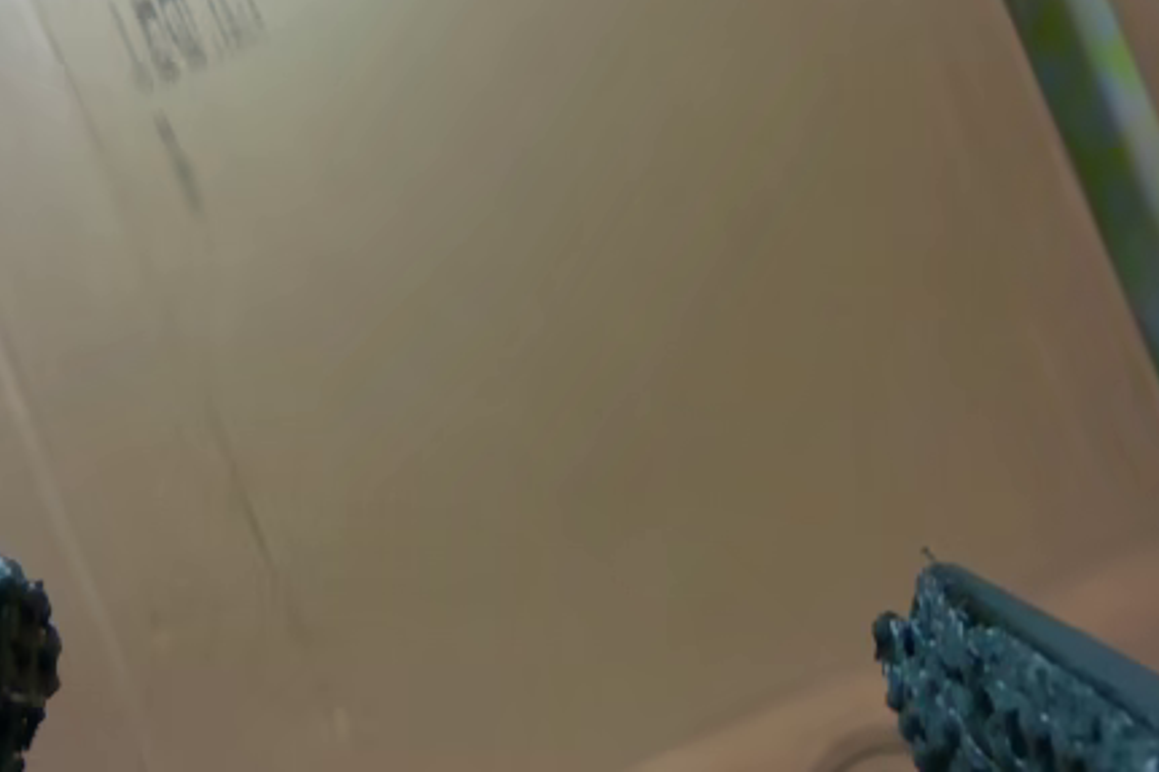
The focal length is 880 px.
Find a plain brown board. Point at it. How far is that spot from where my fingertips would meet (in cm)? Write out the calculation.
Where the fingertips would meet: pixel (485, 604), depth ≈ 9.5 cm
Plain brown board: pixel (611, 221), depth ≈ 66.2 cm
Forward = object depth - fingertip depth = 66.2 - 9.5 = 56.7 cm
Right of the fingertips ≈ 9.5 cm
Down from the fingertips ≈ -8.2 cm
Total distance = √(forward² + right² + down²) = √(56.7² + 9.5² + (-8.2)²) = 58.1 cm
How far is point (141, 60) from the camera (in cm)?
67.6
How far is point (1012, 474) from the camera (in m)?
0.649
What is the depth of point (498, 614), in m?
0.657
